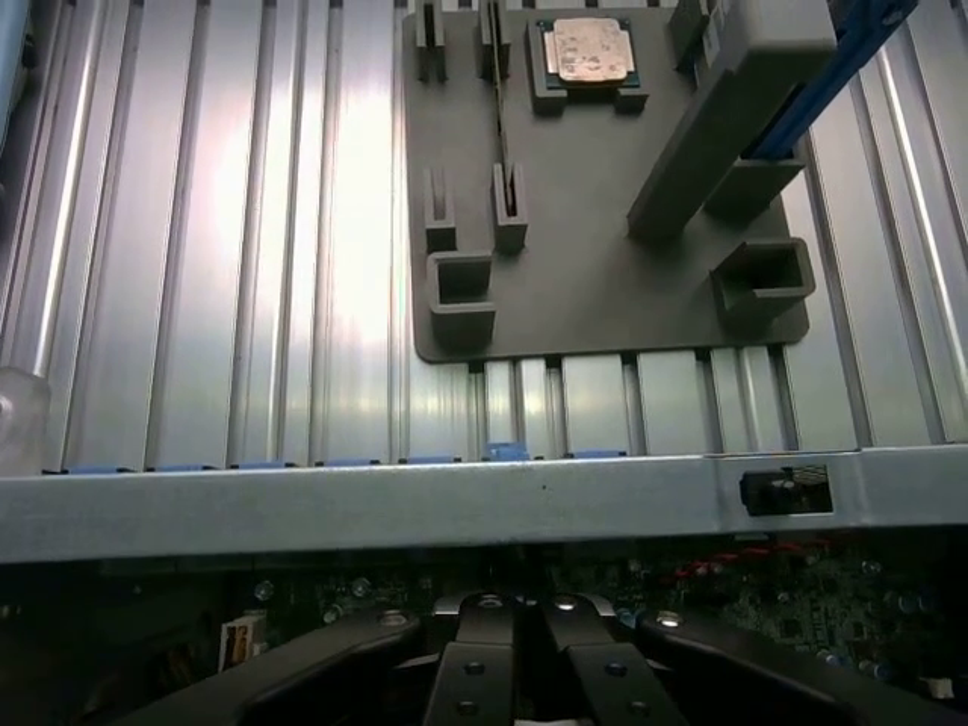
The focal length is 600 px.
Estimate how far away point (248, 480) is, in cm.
12.1
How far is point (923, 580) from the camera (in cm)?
26.6
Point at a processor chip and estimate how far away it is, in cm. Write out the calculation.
Location: (586, 49)
Opposite edges: (546, 51), (631, 51)
Size in the image = 631 − 546 = 85 px
Physical size ≈ 4.9 cm
Depth = focal length × physical size ÷ size in the image = 600 × 4.9 ÷ 85 = 34.6 cm
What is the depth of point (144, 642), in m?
0.189
